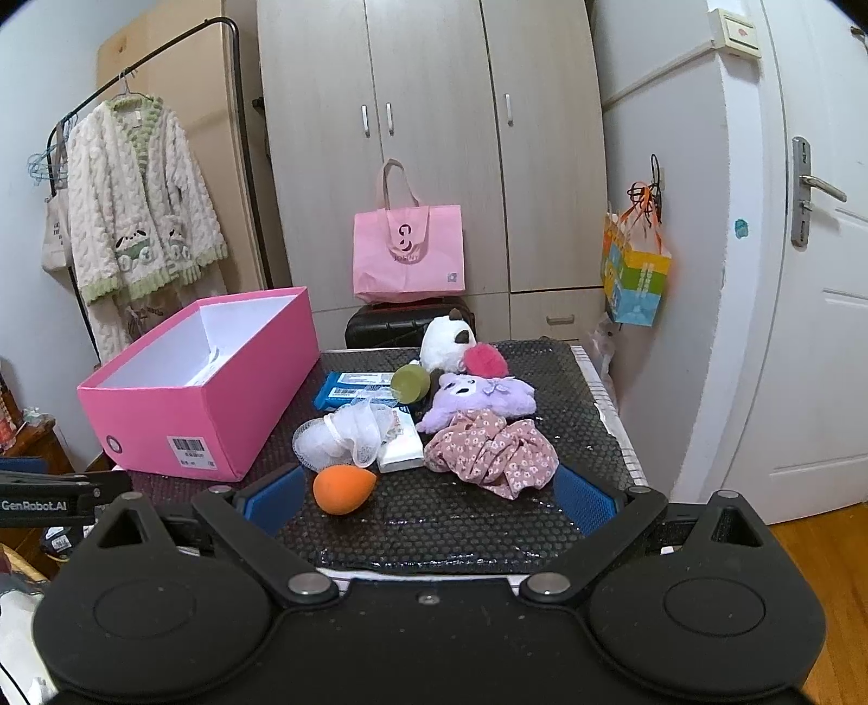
Between the pink pom and the orange sponge egg at 343,489, which would max() with key set to pixel x return, the pink pom or the orange sponge egg at 343,489?

the pink pom

Compared with the white plush at 448,339, does the white tissue pack have more room between it and the photo's top edge?

yes

Suppose scene points in front of the lens get negative z values. Which object's z is the maximum of the two, the pink floral scrunchie or the white plush at 448,339?

the pink floral scrunchie

Suppose a gust pushed the orange sponge egg at 343,489 leftward in the camera's view. Would that bring it nearer to the pink floral scrunchie side to side?

no

